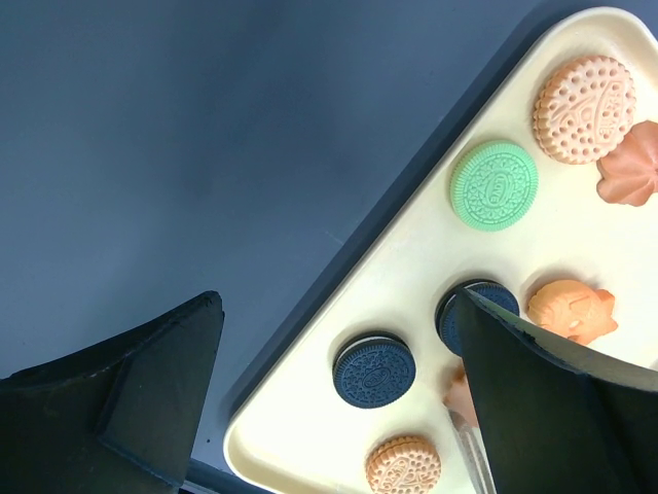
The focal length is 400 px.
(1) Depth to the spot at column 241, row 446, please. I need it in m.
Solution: Looks like 0.24 metres.
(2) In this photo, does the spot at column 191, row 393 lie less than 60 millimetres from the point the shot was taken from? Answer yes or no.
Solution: No.
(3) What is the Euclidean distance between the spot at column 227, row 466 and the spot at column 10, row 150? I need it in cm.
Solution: I get 21 centimetres.
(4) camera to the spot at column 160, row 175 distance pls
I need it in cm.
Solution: Roughly 18 centimetres.
